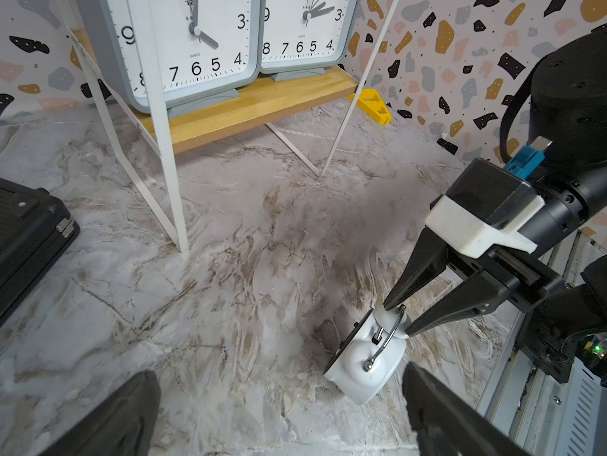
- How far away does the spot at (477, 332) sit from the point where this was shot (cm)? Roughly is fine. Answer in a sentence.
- It's roughly 40 cm from the lens.
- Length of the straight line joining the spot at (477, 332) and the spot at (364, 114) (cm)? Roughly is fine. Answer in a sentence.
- My estimate is 51 cm.
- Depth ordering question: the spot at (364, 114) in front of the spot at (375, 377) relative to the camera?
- No
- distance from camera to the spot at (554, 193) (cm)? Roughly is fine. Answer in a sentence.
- The depth is 21 cm.
